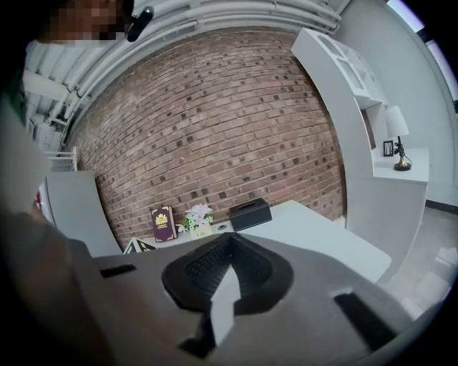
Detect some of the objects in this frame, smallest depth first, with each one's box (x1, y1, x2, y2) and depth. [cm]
1. black tissue box: [229, 198, 272, 232]; 50.1 cm
2. flower pot: [190, 223, 213, 239]; 52.4 cm
3. purple book: [151, 206, 177, 242]; 59.8 cm

